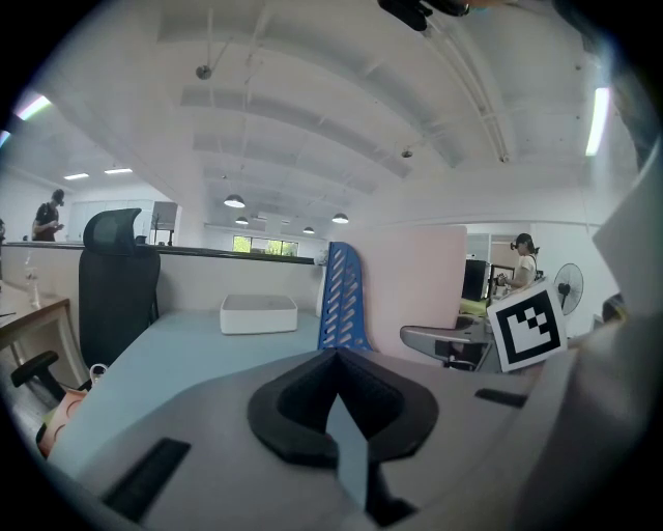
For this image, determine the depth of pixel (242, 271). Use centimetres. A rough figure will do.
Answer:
Estimated at 60 cm.
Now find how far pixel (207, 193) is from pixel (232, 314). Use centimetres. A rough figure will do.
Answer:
Somewhere around 670 cm.
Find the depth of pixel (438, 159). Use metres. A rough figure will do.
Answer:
I'd estimate 2.59 m.
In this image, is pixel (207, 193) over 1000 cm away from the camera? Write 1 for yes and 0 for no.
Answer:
0
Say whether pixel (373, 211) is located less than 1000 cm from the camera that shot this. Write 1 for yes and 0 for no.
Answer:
1
